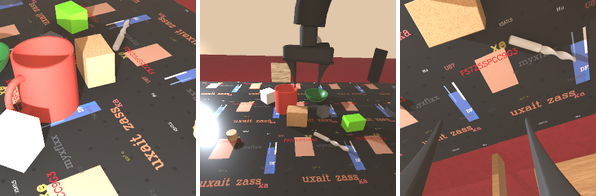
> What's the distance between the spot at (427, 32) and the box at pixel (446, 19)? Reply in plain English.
In the real scene, the spot at (427, 32) and the box at pixel (446, 19) are separated by 26 millimetres, point to point.
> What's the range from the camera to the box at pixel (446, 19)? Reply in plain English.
The estimated depth of the box at pixel (446, 19) from the camera is 165 millimetres.
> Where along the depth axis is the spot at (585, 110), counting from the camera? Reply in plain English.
From the viewpoint of this photo, the spot at (585, 110) is 331 millimetres away.
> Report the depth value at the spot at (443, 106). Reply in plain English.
The picture puts the spot at (443, 106) at a depth of 308 millimetres.
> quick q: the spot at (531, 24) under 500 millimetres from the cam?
yes
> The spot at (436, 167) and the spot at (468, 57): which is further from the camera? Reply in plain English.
From the camera's viewpoint, the farther of the spot at (436, 167) and the spot at (468, 57) is the spot at (436, 167).
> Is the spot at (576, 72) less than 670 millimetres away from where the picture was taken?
yes
